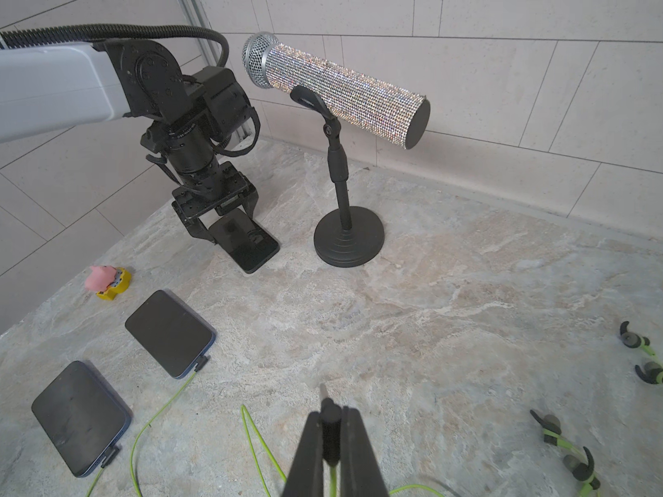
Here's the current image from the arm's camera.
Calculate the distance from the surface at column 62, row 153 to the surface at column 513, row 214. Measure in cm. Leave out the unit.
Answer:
78.8
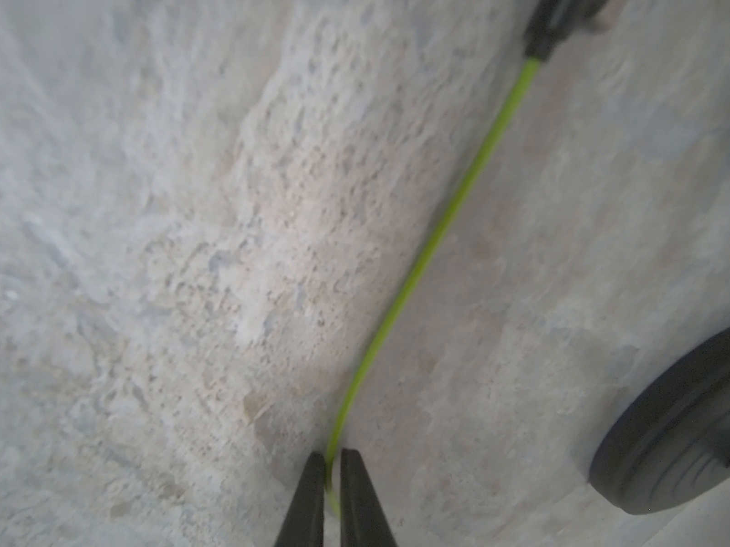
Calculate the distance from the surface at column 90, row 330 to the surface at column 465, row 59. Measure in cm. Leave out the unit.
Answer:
9.1
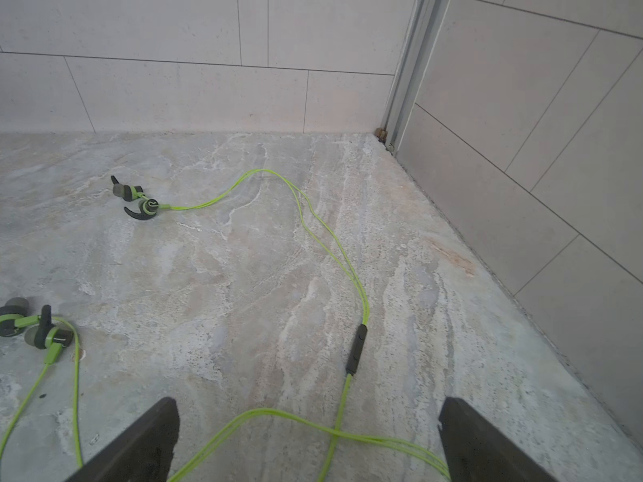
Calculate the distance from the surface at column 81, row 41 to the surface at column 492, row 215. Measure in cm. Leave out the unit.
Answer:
50.3
